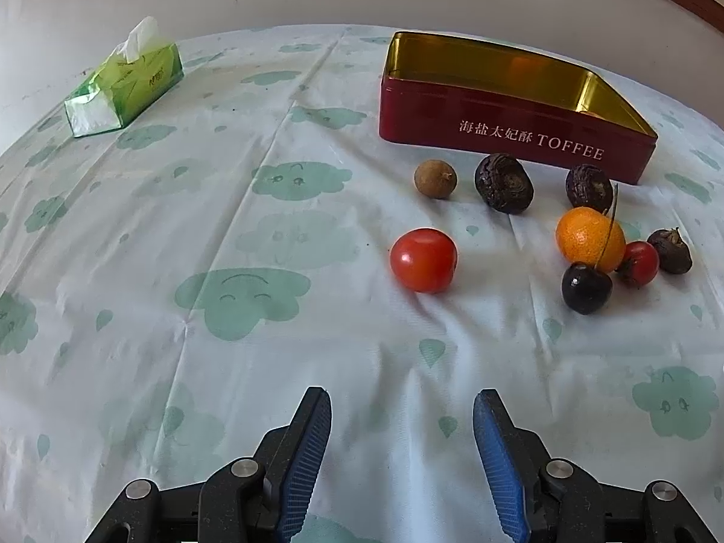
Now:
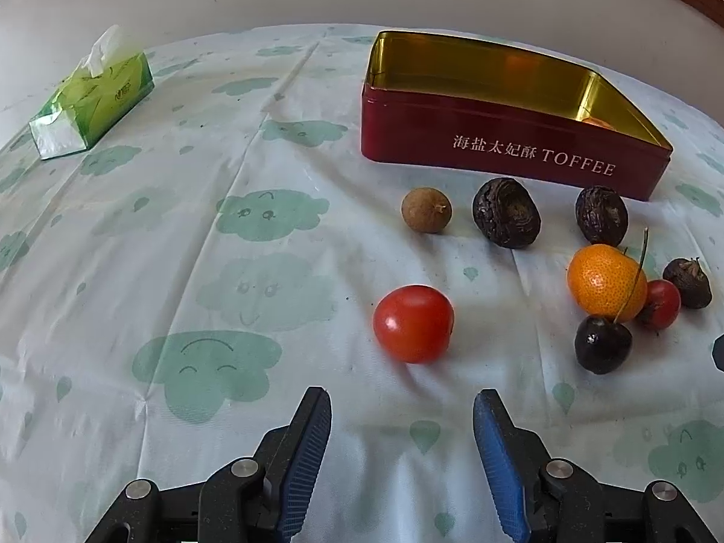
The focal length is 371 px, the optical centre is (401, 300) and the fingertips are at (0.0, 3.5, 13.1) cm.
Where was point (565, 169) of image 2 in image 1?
[558, 152]
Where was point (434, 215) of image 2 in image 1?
[441, 182]
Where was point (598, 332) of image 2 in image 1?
[580, 275]
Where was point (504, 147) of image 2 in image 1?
[504, 132]
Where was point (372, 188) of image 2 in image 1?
[389, 163]
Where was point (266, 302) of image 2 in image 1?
[298, 247]
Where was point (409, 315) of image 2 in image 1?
[420, 250]
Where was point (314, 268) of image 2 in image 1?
[339, 222]
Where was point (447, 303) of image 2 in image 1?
[452, 244]
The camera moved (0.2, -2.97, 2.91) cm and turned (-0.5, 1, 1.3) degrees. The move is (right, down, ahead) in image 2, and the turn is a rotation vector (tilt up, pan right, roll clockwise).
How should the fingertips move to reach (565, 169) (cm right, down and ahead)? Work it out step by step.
Match in image 1: (558, 152)
Lens distortion: too large to triangulate
Depth by eye ≈ 23.0 cm
Right of the camera ≈ 11.4 cm
Down from the camera ≈ -9.2 cm
Offset = (right, down, depth) - fingertips = (11.4, -9.2, 23.0) - (0.0, 3.5, 13.1) = (11.4, -12.7, 9.9) cm
If I closed now, would that point be between the fingertips? no
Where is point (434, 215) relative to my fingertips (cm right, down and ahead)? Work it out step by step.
Match in image 1: (441, 182)
Lens distortion: too large to triangulate
Depth by eye ≈ 18.1 cm
Right of the camera = (x - centre x) * depth / focal length = (434 - 401) * 18.1 / 371 = 1.6 cm
Down from the camera = (y - centre y) * depth / focal length = (215 - 300) * 18.1 / 371 = -4.1 cm
Offset = (right, down, depth) - fingertips = (1.6, -4.1, 18.1) - (0.0, 3.5, 13.1) = (1.6, -7.6, 5.0) cm
If I closed now, would that point be between the fingertips? no
